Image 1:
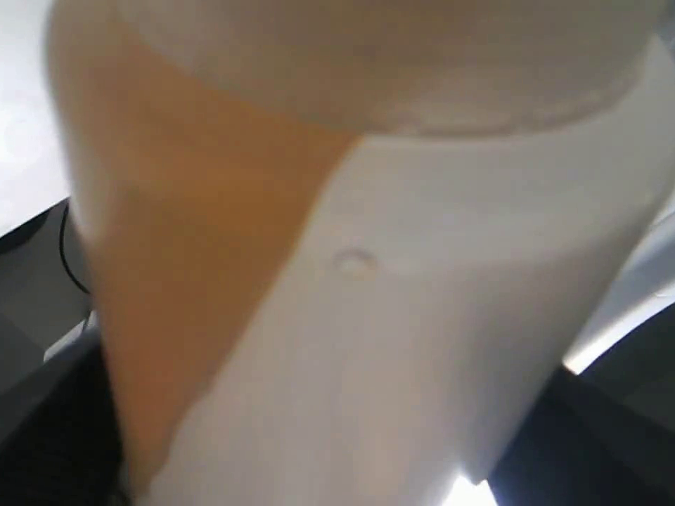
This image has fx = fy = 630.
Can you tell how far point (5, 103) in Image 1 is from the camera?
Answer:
0.372 m
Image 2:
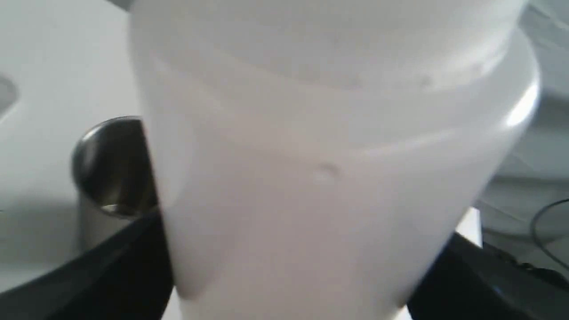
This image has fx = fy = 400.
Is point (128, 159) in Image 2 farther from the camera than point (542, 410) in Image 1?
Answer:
yep
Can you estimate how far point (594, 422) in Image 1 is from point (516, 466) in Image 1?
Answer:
0.023 m
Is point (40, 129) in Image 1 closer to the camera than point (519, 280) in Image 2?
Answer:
nope
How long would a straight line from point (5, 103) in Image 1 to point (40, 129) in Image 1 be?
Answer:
0.049 m
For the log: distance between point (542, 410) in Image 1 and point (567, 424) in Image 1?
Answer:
0.007 m
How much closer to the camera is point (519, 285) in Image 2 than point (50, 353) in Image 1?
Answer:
1.592 m
